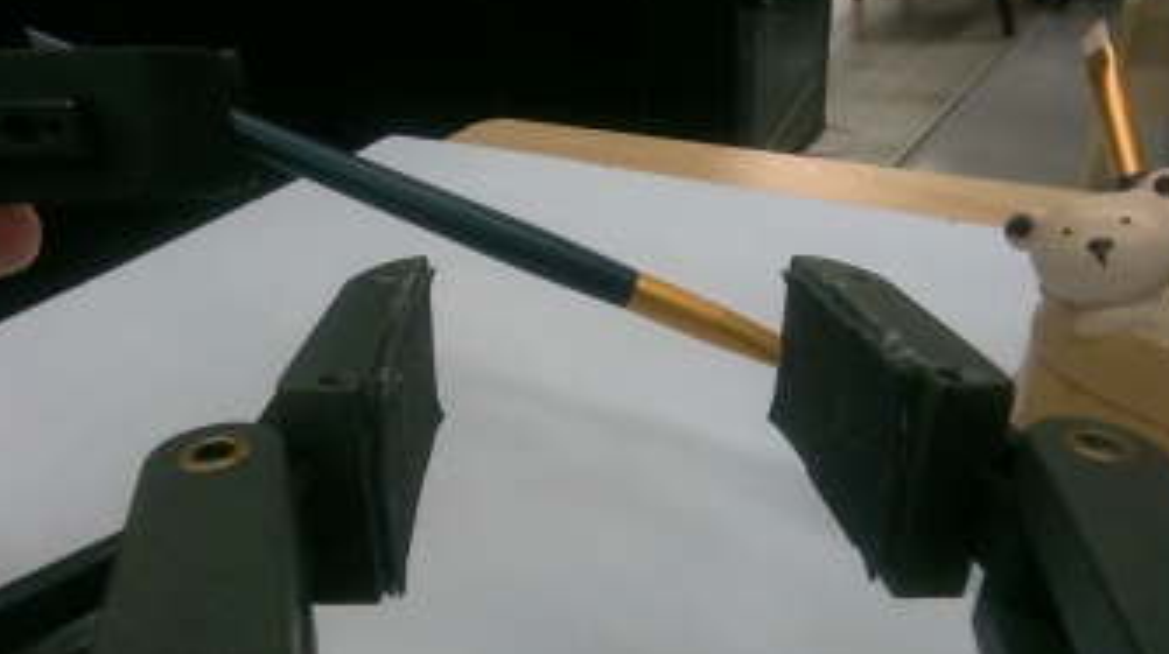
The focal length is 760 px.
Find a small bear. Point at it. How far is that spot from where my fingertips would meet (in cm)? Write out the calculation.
Where the fingertips would meet: pixel (615, 383), depth ≈ 11.2 cm
Small bear: pixel (1104, 243), depth ≈ 15.9 cm
Forward = object depth - fingertip depth = 15.9 - 11.2 = 4.7 cm
Right of the fingertips ≈ 10.6 cm
Down from the fingertips ≈ -2.7 cm
Distance = sqrt(forward^2 + right^2 + down^2) = sqrt(4.7^2 + 10.6^2 + (-2.7)^2) = 11.9 cm
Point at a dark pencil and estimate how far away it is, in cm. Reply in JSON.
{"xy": [400, 194], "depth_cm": 13.1}
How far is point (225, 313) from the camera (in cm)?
38.4
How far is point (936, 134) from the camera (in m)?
2.196
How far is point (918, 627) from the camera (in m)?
0.197
